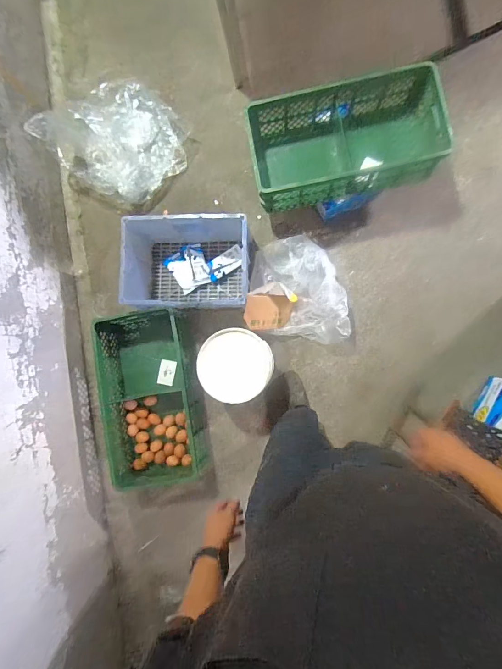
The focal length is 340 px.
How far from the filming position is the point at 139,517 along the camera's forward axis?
1.304 m

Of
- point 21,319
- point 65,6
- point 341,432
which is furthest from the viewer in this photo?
point 65,6

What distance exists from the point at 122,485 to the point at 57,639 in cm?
42.9

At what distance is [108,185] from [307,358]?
101.4 cm

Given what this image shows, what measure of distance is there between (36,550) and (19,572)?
59mm

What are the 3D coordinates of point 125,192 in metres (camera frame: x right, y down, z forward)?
(-0.483, -0.547, 1.316)

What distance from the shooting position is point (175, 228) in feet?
4.233

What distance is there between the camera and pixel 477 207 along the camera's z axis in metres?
1.257

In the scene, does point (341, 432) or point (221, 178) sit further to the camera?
point (221, 178)

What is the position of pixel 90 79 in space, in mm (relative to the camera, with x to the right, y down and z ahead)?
(-732, -1165, 1558)

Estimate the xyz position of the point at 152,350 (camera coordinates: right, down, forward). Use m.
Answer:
(-0.383, 0.060, 1.341)

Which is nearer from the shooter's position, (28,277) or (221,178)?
(28,277)

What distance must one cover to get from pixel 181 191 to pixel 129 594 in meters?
1.594

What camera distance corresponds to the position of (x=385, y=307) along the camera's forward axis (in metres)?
1.314

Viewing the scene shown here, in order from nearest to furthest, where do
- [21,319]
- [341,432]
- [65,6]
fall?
[21,319] → [341,432] → [65,6]

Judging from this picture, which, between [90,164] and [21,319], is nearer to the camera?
[21,319]

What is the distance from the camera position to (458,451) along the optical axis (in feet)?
1.834

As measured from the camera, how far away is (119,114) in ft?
4.371

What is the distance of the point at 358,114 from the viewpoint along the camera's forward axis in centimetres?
117.6

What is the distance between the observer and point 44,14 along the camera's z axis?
4.633 ft

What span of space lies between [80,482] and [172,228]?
1004 mm

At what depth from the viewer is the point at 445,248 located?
1.295 m

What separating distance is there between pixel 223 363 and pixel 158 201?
762mm
